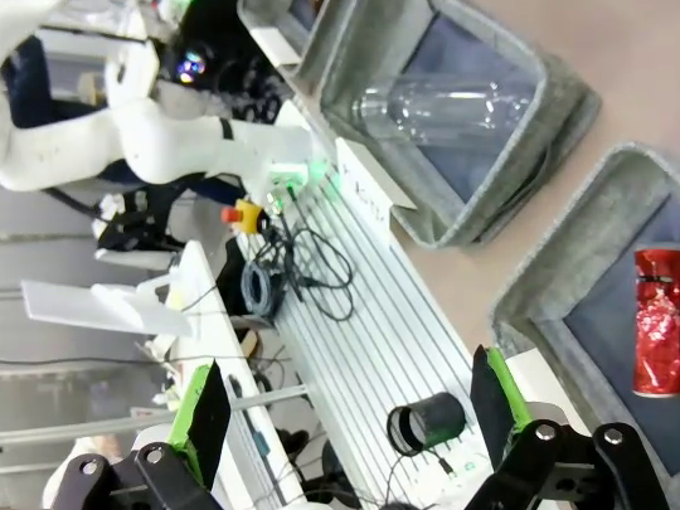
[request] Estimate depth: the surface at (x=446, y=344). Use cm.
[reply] It's about 72.3 cm away.
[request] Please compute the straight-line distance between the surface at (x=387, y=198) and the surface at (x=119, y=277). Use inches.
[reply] Estimated: 155.3 in.
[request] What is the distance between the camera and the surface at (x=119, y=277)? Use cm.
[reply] It's about 385.8 cm away.
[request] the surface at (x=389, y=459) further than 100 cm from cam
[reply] no
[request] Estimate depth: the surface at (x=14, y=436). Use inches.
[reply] That's 23.2 in.
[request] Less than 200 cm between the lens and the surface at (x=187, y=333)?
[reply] yes
